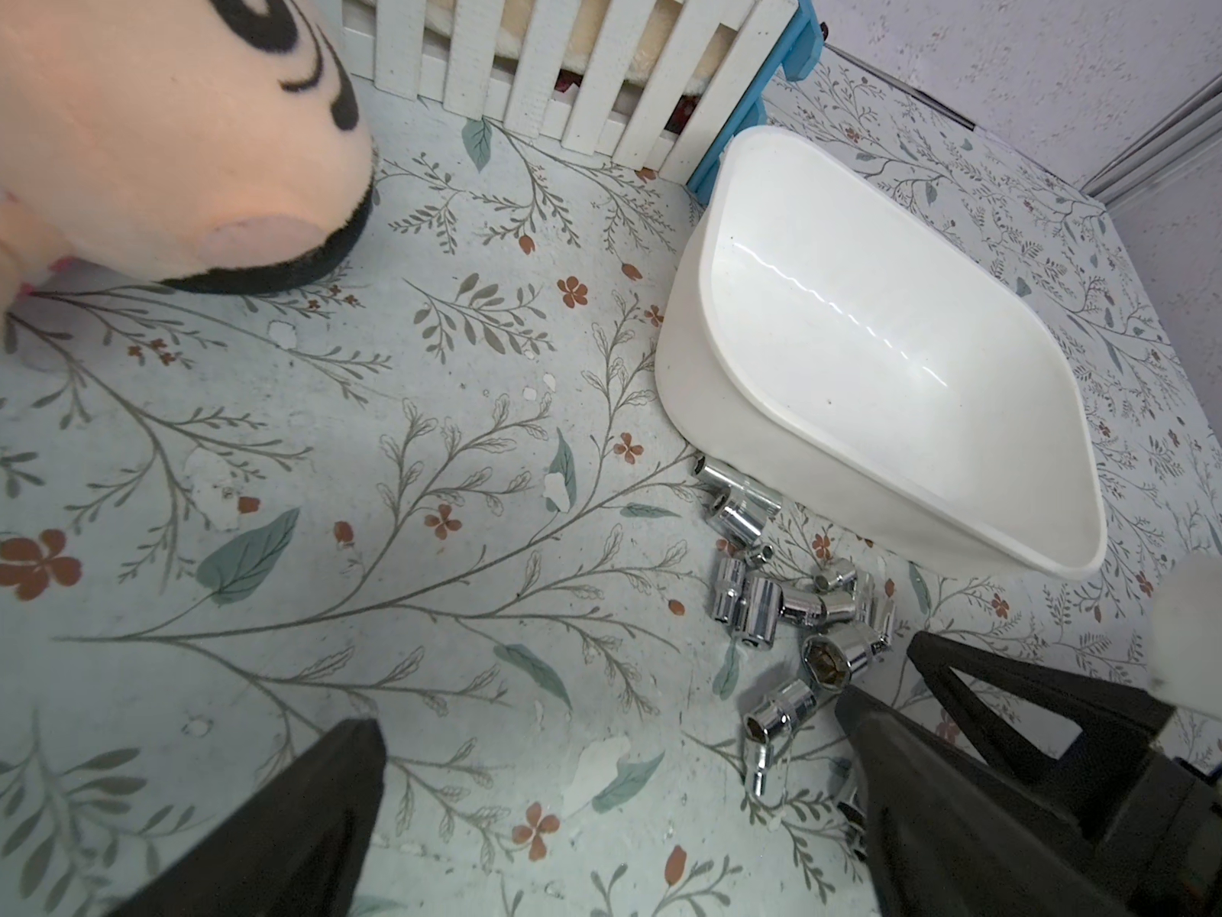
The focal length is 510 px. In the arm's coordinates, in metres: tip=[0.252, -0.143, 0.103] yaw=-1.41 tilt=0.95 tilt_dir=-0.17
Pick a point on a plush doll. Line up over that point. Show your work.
Plush doll: pixel (153, 135)
Going straight down, the gripper lands at: (514, 719)
Error right in the picture ≈ -0.110 m
Error up in the picture ≈ 0.115 m
Picture right, in the arm's axes = (cos(yaw), sin(yaw)) = (cos(-1.41), sin(-1.41)) = (0.160, -0.987)
Picture up, in the arm's axes = (-sin(yaw), cos(yaw)) = (0.987, 0.160)
Move = error right × picture right + error up × picture up = -0.110 × (0.160, -0.987) + 0.115 × (0.987, 0.160) = (0.096, 0.127) m
Goal = tip + move = (0.252, -0.143) + (0.096, 0.127) = (0.348, -0.016) m
Length of the move = √(0.096² + 0.127²) = 0.159 m
Lined up before moving (within 0.02 m)? 0.159 ≥ 0.02, so no
